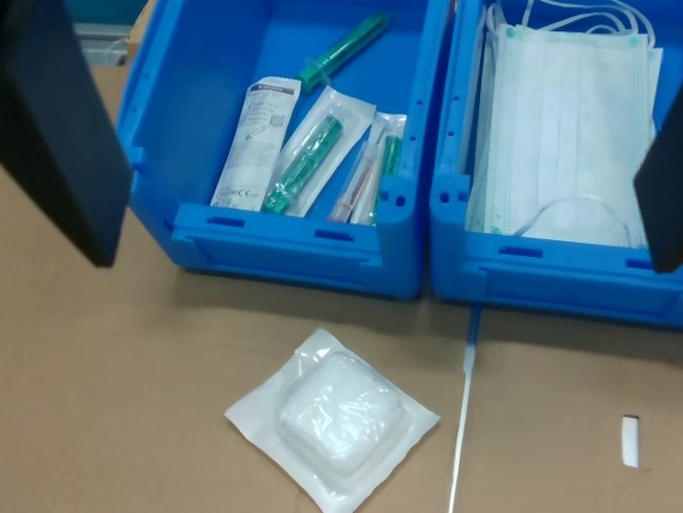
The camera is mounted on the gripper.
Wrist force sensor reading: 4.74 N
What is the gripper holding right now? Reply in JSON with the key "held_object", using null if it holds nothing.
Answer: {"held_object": null}
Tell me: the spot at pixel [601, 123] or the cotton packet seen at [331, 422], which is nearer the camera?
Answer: The cotton packet seen at [331, 422].
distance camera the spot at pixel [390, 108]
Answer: 48.7cm.
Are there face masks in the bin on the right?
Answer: Yes, there are.
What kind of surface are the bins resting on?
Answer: A brown, cardboard-like surface
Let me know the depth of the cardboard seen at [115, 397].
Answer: 40.8cm.
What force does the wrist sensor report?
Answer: The wrist sensor reports a force of 4.74 N.
